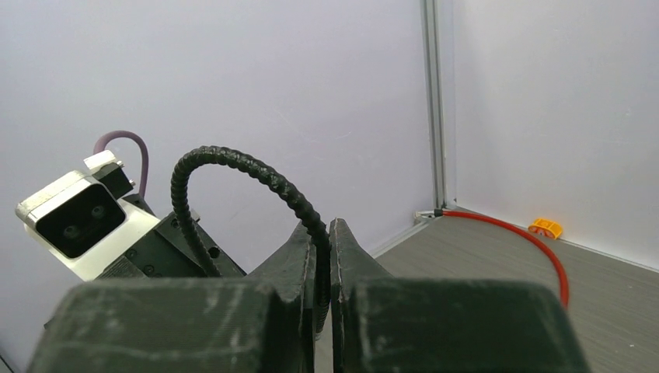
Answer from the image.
Measure the spot at pixel (41, 85) to the spot at pixel (71, 80), straight line. [centimetres] Round it. Answer: Approximately 4 centimeters.
Please tell me the depth of the spot at pixel (528, 231) as seen from the camera. [centimetres] Round it. Answer: 82 centimeters.
Check which of the spot at pixel (301, 104) and the spot at pixel (41, 85) is farther from the camera. Answer: The spot at pixel (301, 104) is more distant.
Which is at less depth: the spot at pixel (10, 193) or the spot at pixel (294, 47)? Answer: The nearer one is the spot at pixel (10, 193).
I'd like the distance from the camera to the spot at pixel (239, 254). [centimetres] Round it. Answer: Roughly 71 centimeters.
Camera-to-spot at pixel (71, 80) range? [centimetres] Round it. Answer: Around 49 centimeters.
Please give distance of the spot at pixel (301, 104) from the spot at pixel (239, 254). [centimetres] Round it. Answer: Just about 34 centimeters.
Distance of the spot at pixel (294, 47) relative to the spot at pixel (10, 193)? [centimetres] Round it. Answer: It's about 52 centimeters.
